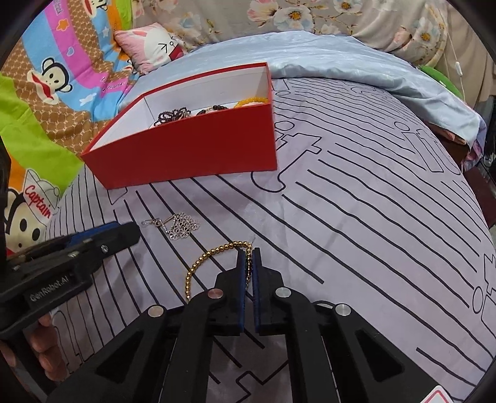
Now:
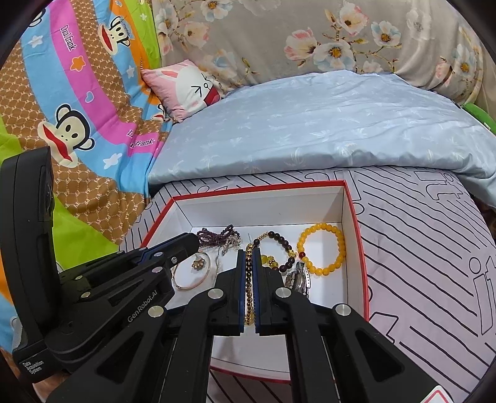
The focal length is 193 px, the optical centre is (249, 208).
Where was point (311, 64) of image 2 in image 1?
[271, 25]
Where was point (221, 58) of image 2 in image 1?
[187, 20]
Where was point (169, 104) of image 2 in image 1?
[137, 59]
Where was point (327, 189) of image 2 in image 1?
[252, 70]
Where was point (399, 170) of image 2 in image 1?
[327, 79]
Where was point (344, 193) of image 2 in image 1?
[266, 70]
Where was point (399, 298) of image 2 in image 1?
[320, 128]
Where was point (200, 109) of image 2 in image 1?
[165, 63]
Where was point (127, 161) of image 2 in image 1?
[100, 100]
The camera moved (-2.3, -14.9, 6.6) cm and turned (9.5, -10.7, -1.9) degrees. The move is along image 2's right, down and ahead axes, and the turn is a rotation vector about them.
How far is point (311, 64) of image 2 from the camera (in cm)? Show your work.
Match in image 1: (271, 25)
Lens distortion: too large to triangulate
Depth ≈ 75.8 cm
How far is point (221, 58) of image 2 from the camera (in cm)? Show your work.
Match in image 1: (187, 20)
Lens distortion: too large to triangulate
Depth ≈ 80.9 cm
